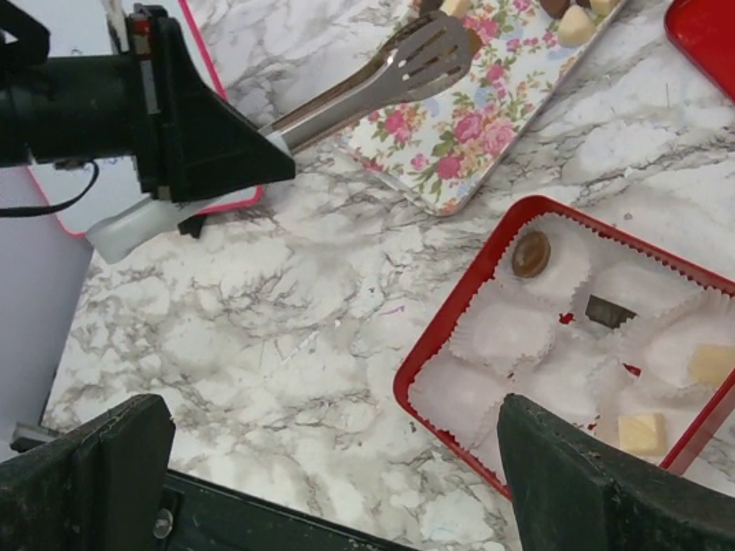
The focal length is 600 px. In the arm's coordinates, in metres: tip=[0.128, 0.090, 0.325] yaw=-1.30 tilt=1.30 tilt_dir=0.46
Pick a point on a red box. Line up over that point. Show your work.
Red box: at (529, 206)
Spot straight below the gripper: (618, 503)
Offset right in the image ≈ -0.017 m
Offset up in the image ≈ 0.206 m
Image right, in the arm's axes = (cos(yaw), sin(yaw)) = (cos(-1.30), sin(-1.30)) = (0.267, -0.964)
Image up, in the arm's axes = (-sin(yaw), cos(yaw)) = (0.964, 0.267)
Move = offset right · image right + offset up · image up = -0.017 · (0.267, -0.964) + 0.206 · (0.964, 0.267) = (0.194, 0.071) m
New position = tip + move = (0.128, 0.090) + (0.194, 0.071) = (0.322, 0.161) m
Distance to move = √(0.194² + 0.071²) = 0.207 m
Already lined up (within 0.02 m)? 0.207 ≥ 0.02, so no
